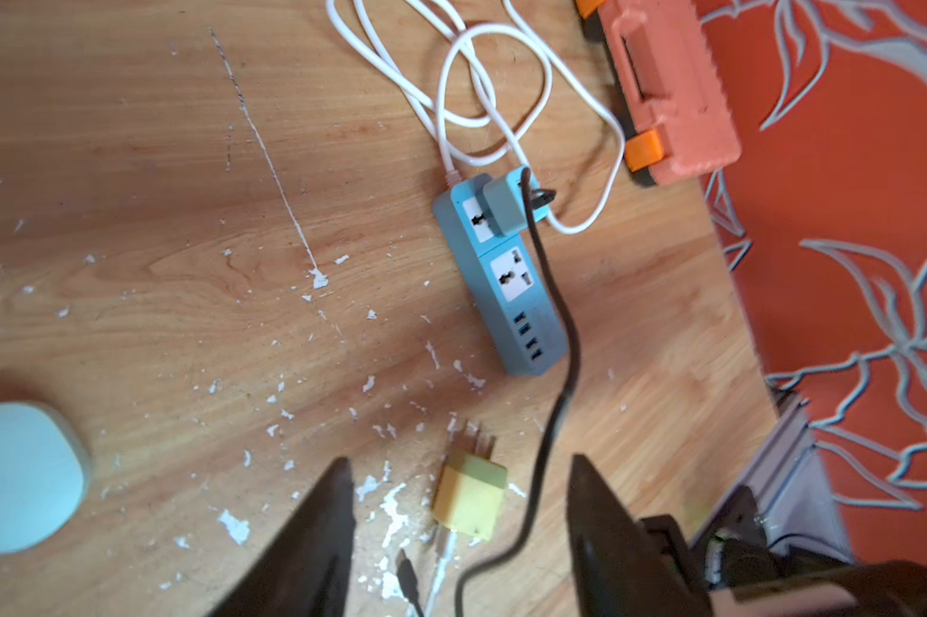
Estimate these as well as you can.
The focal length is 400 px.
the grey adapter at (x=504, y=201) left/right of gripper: right
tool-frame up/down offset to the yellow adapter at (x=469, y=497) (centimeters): down 18
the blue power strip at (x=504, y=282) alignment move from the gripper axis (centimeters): right 4 / down 8
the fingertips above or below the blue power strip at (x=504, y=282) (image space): below
